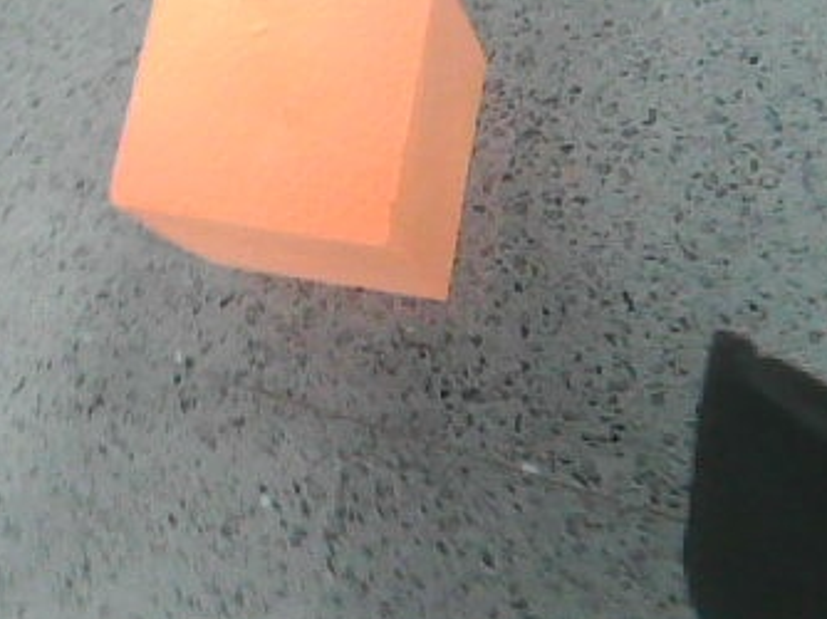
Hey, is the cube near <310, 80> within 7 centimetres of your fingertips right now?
No.
